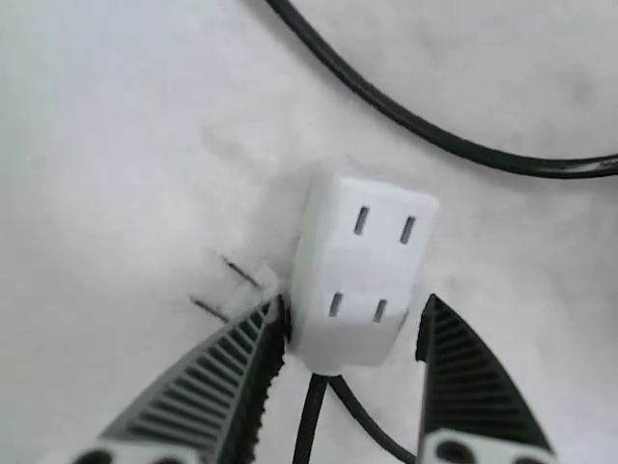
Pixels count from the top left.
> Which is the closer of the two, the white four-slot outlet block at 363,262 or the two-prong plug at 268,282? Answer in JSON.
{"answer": "white four-slot outlet block"}
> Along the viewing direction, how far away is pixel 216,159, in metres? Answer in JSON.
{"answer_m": 0.123}
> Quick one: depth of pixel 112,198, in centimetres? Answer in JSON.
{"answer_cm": 12.7}
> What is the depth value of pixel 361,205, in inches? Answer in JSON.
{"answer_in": 4.2}
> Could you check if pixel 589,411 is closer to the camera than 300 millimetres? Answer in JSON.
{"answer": true}
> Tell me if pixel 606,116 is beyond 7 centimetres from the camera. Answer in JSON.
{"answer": true}
